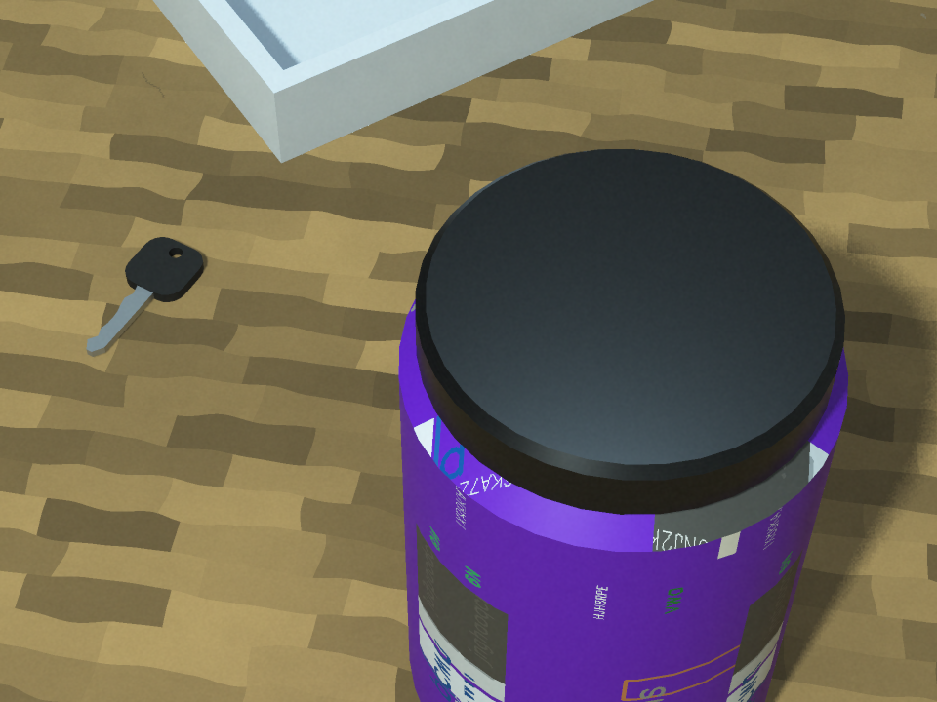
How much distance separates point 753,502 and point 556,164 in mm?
80

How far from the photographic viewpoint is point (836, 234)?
0.550 meters

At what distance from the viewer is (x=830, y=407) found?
359 millimetres

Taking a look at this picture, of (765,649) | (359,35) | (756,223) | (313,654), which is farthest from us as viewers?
(359,35)

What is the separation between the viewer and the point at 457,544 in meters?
0.367

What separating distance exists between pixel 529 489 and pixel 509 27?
271 mm

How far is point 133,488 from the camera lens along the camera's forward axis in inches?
19.43

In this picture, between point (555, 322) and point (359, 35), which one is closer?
point (555, 322)

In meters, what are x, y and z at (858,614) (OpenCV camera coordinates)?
(0.098, 0.066, 0.471)

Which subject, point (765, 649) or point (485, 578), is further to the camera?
point (765, 649)

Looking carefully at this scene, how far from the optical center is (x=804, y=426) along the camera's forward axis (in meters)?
0.342

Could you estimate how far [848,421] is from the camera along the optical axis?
508mm

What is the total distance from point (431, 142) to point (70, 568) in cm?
17.7

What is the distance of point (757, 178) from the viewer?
1.850 feet

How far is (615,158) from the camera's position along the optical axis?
376 mm

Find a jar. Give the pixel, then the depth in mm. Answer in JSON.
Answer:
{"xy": [614, 433], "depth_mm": 334}

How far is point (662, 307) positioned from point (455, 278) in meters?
0.039

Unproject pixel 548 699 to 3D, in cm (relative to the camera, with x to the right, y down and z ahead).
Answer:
(1.7, 7.3, 39.2)
